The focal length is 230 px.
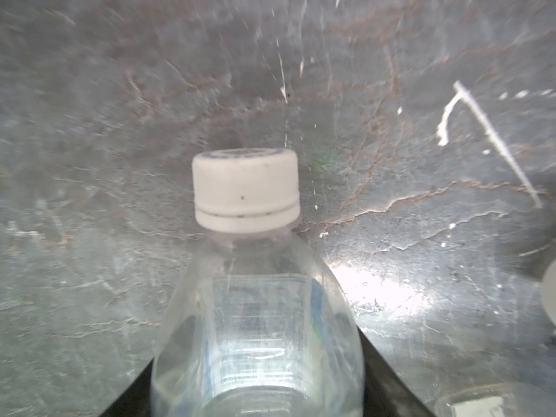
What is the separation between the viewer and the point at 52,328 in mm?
148

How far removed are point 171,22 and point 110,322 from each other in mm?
163

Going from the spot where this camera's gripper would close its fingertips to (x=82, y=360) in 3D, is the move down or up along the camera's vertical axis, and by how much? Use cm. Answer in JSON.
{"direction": "down", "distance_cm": 4.8}

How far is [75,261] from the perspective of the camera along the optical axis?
0.443 ft

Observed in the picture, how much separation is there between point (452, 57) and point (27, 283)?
257 millimetres

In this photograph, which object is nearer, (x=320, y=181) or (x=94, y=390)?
(x=320, y=181)

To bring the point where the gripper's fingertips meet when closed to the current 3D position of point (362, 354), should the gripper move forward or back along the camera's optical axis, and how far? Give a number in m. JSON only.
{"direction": "back", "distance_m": 0.024}

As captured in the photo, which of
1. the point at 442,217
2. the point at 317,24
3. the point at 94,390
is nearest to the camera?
the point at 317,24

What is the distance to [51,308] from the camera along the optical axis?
0.144 m

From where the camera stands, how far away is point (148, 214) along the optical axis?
12.6 centimetres

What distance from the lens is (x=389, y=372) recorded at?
0.067 meters

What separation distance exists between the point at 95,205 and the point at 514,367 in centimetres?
24.9

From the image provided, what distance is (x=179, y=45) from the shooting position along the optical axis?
0.339ft

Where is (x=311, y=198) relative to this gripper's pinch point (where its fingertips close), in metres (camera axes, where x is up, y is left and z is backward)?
(0.051, -0.022, -0.024)

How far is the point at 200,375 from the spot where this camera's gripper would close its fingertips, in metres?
0.032

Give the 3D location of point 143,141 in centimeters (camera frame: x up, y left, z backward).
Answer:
(3.3, 6.9, -11.5)

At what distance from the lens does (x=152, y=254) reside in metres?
0.132

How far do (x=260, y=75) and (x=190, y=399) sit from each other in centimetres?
12.2

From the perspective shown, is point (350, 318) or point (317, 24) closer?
point (317, 24)

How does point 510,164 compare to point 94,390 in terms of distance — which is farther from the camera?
point 94,390

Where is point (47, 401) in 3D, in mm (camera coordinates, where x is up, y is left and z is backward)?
(-128, 165, -165)

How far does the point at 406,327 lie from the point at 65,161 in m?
0.206

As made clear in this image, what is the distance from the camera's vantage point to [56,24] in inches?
4.04

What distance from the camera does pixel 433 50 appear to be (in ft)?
0.332

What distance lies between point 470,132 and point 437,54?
36 mm

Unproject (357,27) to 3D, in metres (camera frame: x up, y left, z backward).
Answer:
(0.074, -0.034, -0.100)

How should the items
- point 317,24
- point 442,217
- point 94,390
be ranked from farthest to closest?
point 94,390, point 442,217, point 317,24
